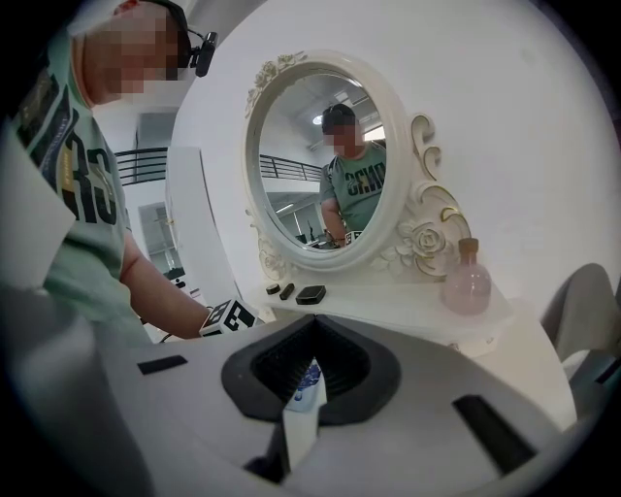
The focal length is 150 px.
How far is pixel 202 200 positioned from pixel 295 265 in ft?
3.038

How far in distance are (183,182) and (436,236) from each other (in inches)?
52.29

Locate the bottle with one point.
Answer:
[467, 281]

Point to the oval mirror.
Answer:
(325, 160)

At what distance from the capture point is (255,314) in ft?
0.814

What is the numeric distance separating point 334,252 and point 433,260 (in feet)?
0.749

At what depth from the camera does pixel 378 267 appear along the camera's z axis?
0.323 metres

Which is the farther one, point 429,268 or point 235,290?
point 235,290

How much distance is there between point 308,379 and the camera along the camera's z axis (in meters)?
0.223

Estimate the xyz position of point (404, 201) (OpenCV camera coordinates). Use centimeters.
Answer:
(17.2, -8.3, 24.3)

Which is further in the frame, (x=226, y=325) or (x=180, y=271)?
(x=180, y=271)

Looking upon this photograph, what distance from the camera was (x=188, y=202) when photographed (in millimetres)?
816

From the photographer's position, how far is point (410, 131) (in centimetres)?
19.4

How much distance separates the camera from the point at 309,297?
14.00 inches

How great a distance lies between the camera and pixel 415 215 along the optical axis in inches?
9.61

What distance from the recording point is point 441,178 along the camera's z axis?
0.196 metres

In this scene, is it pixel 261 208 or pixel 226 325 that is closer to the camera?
pixel 226 325

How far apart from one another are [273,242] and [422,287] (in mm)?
456

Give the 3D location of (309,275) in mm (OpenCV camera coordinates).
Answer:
(-11, 95, 464)
